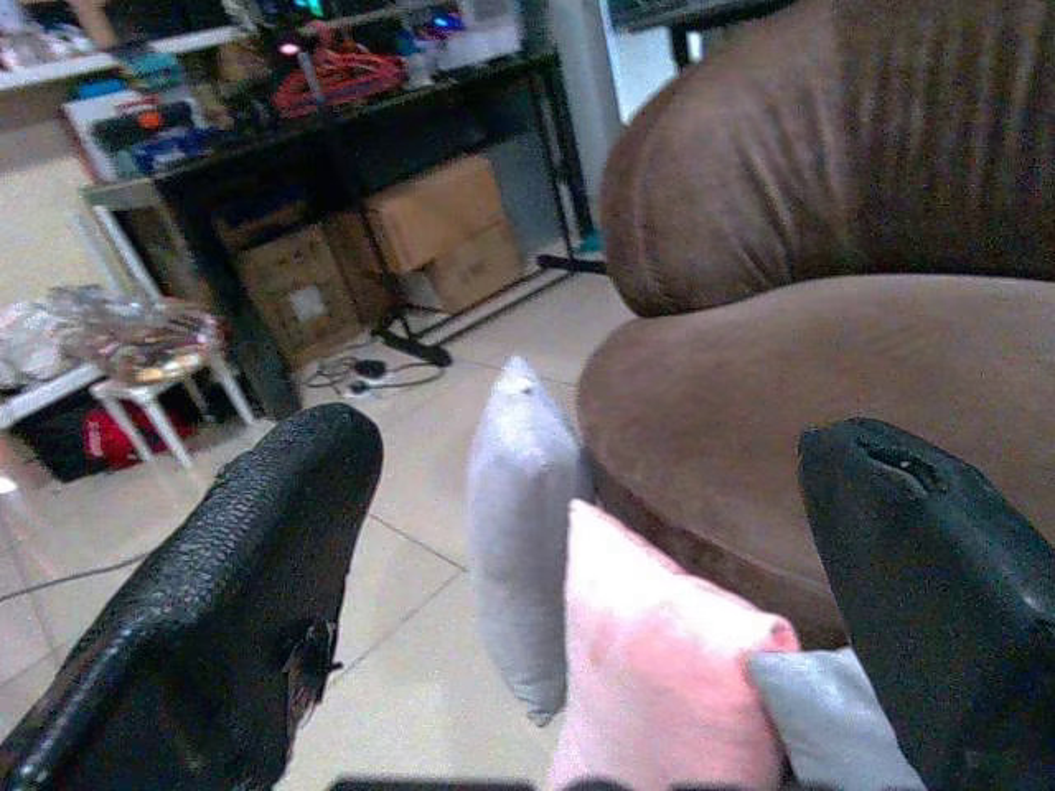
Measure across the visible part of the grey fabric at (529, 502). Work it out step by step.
Real size ≈ 45.4 cm
Edges: (529, 368), (529, 717)
Apparent size = 717 − 368 = 349 px
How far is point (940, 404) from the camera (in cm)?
55.3
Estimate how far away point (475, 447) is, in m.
0.81
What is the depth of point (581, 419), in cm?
78.1
